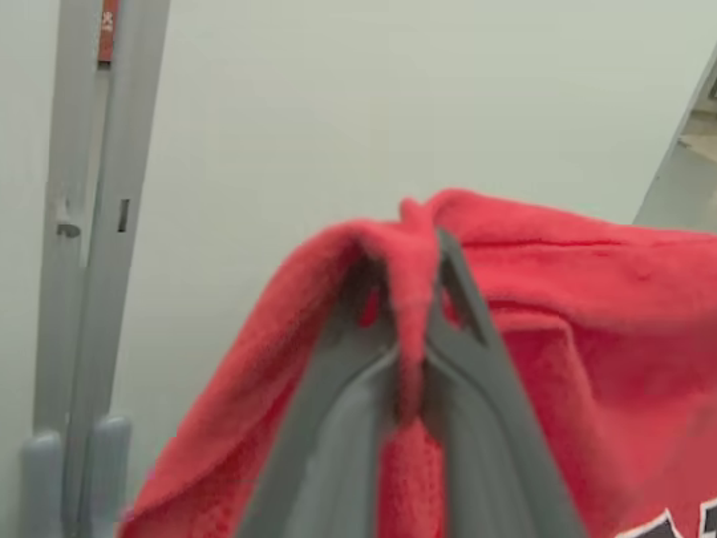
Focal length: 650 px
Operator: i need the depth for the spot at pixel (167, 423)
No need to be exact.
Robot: 79 cm
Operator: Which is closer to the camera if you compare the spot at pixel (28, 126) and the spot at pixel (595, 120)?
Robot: the spot at pixel (28, 126)
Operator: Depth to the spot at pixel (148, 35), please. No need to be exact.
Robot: 53 cm
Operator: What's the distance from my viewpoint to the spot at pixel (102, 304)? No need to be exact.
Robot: 65 cm
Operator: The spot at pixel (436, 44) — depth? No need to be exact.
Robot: 72 cm
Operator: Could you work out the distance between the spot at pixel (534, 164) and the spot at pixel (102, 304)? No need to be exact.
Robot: 63 cm
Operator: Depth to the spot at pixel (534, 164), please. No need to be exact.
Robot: 96 cm
